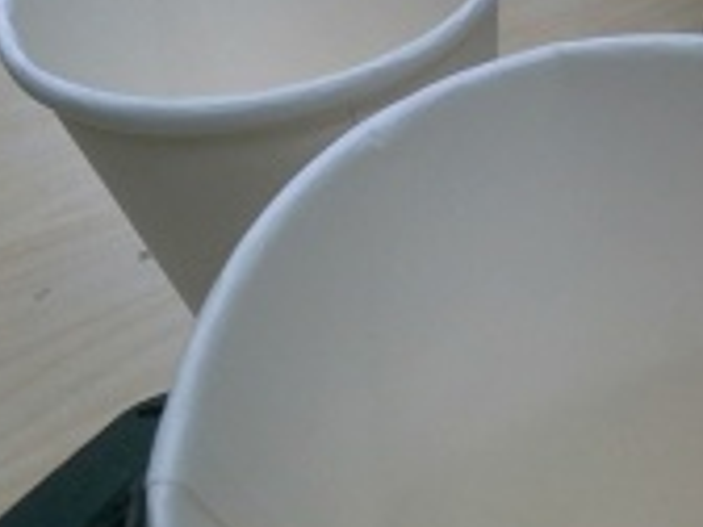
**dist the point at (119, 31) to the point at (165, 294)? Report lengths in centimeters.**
9.5 centimeters.

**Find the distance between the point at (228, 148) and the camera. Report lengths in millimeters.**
142 millimeters.

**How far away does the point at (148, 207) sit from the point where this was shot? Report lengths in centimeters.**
16.1 centimeters.

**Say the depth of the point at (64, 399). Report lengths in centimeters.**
25.0 centimeters.

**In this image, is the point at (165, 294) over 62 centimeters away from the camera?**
No.

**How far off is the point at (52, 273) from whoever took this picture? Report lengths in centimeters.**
28.9 centimeters.

